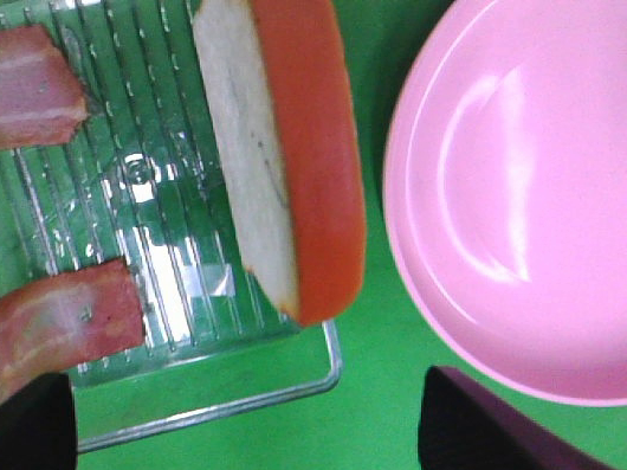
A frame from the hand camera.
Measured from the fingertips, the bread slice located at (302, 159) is 5 cm away.
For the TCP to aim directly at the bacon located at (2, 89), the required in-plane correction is 10 cm to the left and 5 cm up.
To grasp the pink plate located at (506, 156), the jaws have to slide right.
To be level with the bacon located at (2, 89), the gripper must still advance 16 cm.
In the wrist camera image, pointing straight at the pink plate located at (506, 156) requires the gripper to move up.
